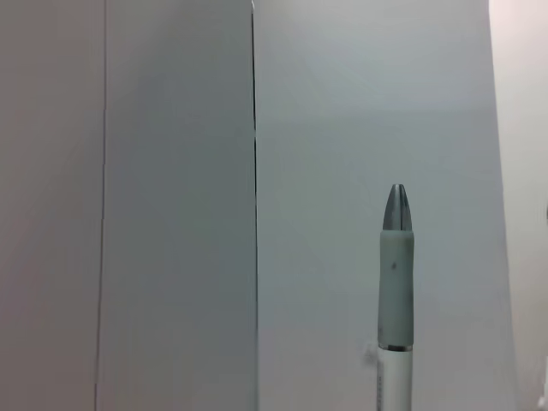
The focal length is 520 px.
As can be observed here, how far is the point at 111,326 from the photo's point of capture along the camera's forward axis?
0.556 m

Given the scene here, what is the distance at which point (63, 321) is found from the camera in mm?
493

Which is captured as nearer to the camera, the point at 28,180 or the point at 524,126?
the point at 28,180

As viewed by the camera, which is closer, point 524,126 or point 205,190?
point 205,190

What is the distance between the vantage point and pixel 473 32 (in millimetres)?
852

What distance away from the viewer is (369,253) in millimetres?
860

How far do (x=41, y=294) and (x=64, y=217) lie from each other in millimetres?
76

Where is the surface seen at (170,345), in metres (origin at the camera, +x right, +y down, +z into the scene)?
(-0.122, 0.173, 0.656)

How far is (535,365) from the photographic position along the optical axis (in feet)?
8.215

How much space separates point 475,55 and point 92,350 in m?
0.717

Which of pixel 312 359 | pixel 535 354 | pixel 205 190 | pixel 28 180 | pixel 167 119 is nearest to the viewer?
pixel 28 180

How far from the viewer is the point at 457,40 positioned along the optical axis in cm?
85.9

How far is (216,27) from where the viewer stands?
2.753 feet

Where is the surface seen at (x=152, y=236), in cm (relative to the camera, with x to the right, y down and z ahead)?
(-14.1, 3.5, 63.6)

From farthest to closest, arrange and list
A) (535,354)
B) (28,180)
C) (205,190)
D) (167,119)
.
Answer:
(535,354) > (205,190) > (167,119) > (28,180)

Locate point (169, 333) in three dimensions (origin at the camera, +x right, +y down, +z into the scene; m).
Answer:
(-0.123, 0.158, 0.656)

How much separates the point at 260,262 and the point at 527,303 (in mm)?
2091

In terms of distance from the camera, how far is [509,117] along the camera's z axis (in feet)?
9.058

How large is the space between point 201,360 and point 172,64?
40.8cm

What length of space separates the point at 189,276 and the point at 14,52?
0.358 metres

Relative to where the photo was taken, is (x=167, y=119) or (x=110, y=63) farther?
(x=167, y=119)

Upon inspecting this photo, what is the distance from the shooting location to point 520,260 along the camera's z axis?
8.502 feet

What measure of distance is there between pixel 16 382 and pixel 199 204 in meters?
0.360
